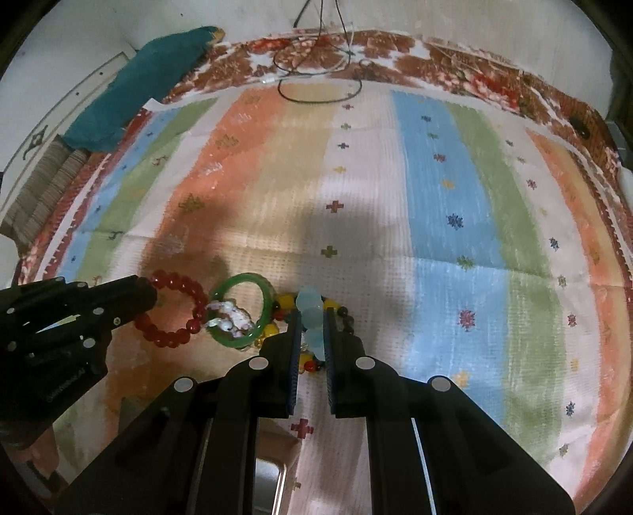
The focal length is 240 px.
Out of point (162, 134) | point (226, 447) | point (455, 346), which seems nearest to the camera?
point (226, 447)

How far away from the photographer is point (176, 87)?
1.699ft

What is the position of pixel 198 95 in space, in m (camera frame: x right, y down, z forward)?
(-0.304, -0.425, 0.474)

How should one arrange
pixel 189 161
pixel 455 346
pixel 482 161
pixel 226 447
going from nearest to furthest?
1. pixel 226 447
2. pixel 455 346
3. pixel 482 161
4. pixel 189 161

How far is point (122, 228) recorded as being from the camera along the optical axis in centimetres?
28.5

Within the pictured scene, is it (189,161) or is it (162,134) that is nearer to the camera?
(189,161)

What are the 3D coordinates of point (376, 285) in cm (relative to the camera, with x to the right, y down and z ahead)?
(5.5, 2.4, 21.8)

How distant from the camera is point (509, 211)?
24.6 centimetres

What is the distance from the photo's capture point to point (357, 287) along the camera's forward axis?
21.9 cm

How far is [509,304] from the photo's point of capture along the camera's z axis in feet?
0.635

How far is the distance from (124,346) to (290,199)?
26.2cm

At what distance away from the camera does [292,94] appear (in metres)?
0.401

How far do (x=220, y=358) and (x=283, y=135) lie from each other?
0.315 m

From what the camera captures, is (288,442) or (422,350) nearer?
(288,442)

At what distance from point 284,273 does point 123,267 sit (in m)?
0.228

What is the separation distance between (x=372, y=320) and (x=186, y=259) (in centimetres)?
20.9

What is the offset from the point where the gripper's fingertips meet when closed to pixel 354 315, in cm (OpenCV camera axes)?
(3.3, 1.3, 8.0)

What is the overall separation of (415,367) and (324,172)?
0.240 metres

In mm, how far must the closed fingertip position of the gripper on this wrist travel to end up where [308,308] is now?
12

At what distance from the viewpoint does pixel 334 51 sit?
1.597 ft

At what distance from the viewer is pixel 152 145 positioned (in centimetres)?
38.9

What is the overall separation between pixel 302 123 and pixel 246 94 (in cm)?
20.4

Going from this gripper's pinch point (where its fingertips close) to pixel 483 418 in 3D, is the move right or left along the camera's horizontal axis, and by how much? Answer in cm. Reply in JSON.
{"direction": "right", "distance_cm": 4.8}

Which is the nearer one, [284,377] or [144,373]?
[284,377]

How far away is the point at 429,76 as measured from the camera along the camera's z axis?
0.429m

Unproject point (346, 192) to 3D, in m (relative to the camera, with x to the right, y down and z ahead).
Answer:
(0.036, -0.077, 0.273)

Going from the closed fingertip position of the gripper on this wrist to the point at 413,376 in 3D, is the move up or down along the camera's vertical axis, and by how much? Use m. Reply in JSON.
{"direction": "down", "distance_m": 0.063}
